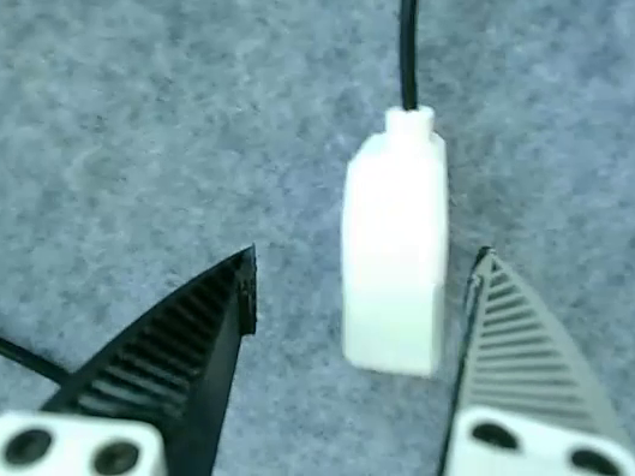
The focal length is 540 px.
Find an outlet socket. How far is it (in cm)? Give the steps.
Position in the image: (393, 253)
Edges: (394, 107), (394, 373)
Span in pixels = 373 - 107 = 266 px
Actual span ≈ 6.1 cm
Depth = focal length · actual span / span in pixels = 540 · 6.1 / 266 = 12.4 cm
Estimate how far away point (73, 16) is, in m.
0.135
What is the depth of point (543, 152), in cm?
12.9
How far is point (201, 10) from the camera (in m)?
0.130
